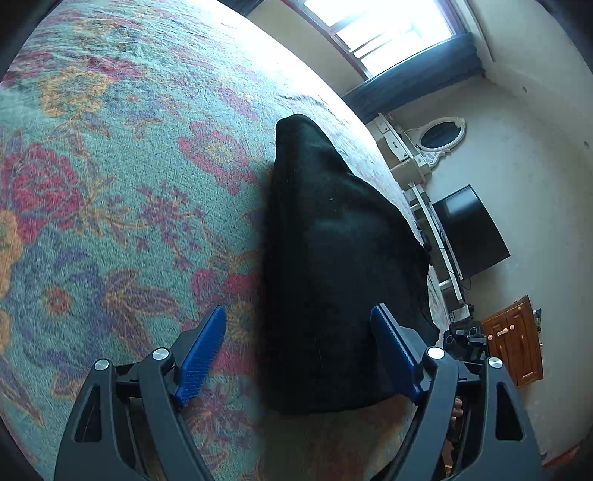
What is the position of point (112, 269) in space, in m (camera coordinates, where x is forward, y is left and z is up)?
(0.078, 0.083, -0.012)

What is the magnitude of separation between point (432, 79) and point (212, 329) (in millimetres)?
3750

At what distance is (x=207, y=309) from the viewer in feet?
0.355

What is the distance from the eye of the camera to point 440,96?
244.4 cm

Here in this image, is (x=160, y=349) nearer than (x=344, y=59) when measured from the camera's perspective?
Yes

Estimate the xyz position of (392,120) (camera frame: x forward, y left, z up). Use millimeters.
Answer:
(2736, -1359, 1723)

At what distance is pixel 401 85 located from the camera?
237.5 cm

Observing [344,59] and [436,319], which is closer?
[436,319]

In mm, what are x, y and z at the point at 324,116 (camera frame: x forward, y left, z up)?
(592, -81, 362)

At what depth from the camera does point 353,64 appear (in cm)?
234.9

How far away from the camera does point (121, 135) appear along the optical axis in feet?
0.341

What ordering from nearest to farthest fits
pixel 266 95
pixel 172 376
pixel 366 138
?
pixel 172 376, pixel 266 95, pixel 366 138

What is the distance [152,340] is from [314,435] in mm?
119

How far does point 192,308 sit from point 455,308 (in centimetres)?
213.2

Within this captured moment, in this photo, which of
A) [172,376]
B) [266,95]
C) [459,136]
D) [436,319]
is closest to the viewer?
[172,376]

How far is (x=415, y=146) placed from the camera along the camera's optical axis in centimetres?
248.2

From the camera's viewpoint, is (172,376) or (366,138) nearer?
(172,376)

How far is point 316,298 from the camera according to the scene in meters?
0.113

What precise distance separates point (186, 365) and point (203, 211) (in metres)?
0.096

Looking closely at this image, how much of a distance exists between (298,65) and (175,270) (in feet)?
3.625

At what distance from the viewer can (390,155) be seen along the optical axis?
236.1 centimetres

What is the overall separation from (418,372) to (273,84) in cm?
50.4

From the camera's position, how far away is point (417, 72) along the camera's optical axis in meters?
2.175
